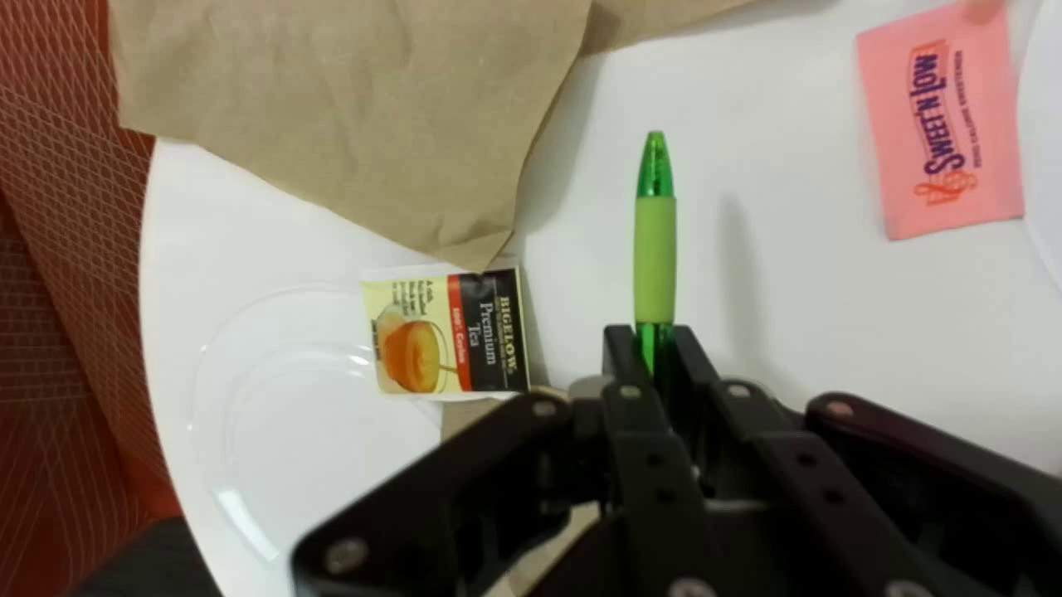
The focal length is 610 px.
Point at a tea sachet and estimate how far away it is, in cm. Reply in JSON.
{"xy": [448, 332], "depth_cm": 22.9}
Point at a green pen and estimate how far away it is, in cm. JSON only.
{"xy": [655, 256], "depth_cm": 15.7}
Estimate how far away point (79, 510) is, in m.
0.73
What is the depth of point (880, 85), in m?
0.17
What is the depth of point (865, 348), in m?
0.20
